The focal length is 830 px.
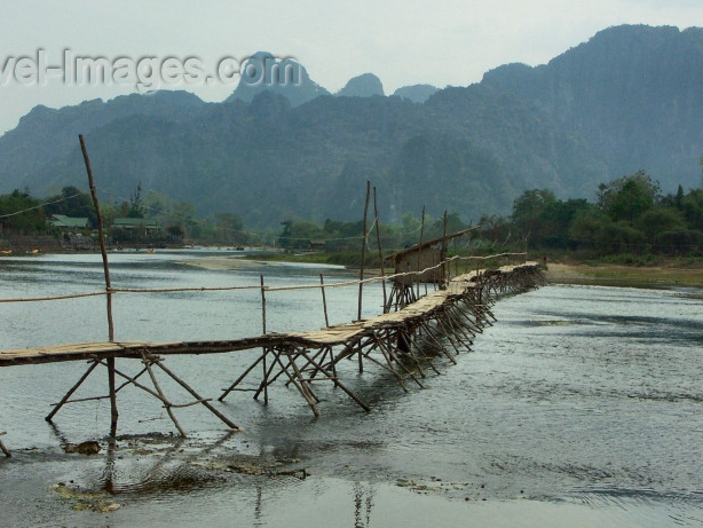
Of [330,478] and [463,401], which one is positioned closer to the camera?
[330,478]

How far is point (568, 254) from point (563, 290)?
19.9 metres

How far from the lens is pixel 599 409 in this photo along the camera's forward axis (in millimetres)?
14129

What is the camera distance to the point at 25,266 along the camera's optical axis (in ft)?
183

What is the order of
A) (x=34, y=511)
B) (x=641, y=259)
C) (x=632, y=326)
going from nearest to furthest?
(x=34, y=511), (x=632, y=326), (x=641, y=259)

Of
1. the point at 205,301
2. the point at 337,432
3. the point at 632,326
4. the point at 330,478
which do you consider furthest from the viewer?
the point at 205,301

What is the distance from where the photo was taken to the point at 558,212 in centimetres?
7197

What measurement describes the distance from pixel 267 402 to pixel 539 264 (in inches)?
1774

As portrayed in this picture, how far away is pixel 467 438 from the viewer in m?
11.9

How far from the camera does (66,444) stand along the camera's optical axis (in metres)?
10.6

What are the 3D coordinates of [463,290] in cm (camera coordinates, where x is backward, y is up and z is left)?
(-2706, -86, -360)

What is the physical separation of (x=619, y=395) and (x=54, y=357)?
10173 millimetres

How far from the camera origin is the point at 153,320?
26.6 m

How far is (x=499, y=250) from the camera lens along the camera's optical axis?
62285mm

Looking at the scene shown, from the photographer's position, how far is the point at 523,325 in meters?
27.8

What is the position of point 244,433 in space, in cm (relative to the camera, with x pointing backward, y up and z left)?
(-1163, -239, 151)

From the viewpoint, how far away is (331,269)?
6464cm

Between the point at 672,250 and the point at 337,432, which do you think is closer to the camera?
the point at 337,432

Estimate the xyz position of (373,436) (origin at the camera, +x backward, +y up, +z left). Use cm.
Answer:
(-1173, -245, -32)

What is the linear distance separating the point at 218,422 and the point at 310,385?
11.8 ft

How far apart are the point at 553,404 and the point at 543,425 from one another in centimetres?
171

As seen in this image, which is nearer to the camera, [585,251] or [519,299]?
[519,299]

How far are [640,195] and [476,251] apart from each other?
17254 mm
